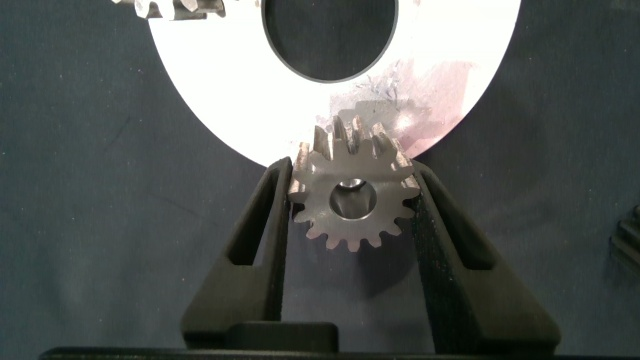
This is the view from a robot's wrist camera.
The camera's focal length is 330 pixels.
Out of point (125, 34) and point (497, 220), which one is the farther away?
point (497, 220)

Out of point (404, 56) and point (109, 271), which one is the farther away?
point (109, 271)

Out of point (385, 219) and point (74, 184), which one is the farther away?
point (74, 184)

